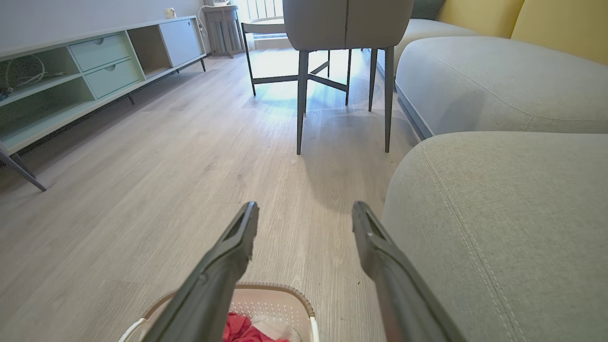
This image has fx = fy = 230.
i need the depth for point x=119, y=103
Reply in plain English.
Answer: Looks like 192.0 centimeters.
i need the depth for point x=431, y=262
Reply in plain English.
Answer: Looks like 29.2 centimeters.
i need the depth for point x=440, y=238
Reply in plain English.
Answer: Looks like 28.9 centimeters.
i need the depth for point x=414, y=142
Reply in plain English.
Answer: Looks like 104.8 centimeters.
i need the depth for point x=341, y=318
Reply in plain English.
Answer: Looks like 49.6 centimeters.
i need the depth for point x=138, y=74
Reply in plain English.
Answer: Looks like 165.9 centimeters.
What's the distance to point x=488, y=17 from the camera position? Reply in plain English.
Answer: I'd estimate 149.0 centimeters.
